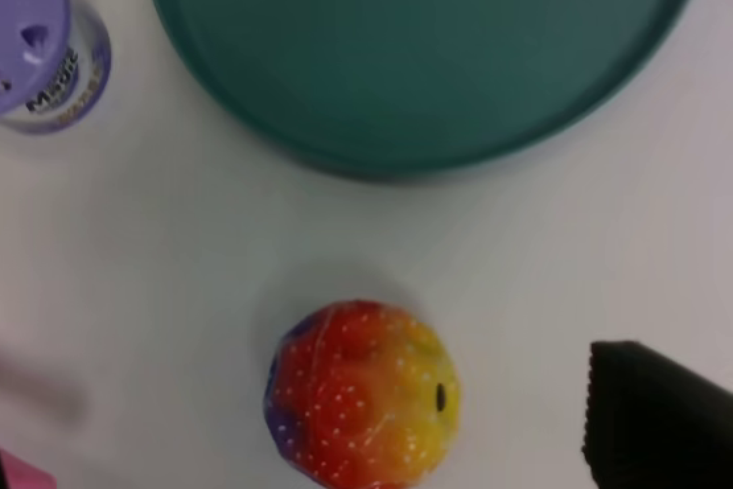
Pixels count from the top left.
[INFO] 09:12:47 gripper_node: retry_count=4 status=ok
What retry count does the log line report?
The log line reports a retry count of 4.

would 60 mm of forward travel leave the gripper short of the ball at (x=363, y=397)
Yep

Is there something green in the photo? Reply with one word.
Yes

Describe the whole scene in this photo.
A pale surface is seen from above, with a speckled red, yellow and purple object near the bottom and part of a smooth green item with a curved edge at the top. A clear container with a purple top sits in the upper left corner, and a bit of something pink shows at the lower left. A dark shape with a jagged edge enters from the lower right.

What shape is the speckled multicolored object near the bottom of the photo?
Round, like a ball

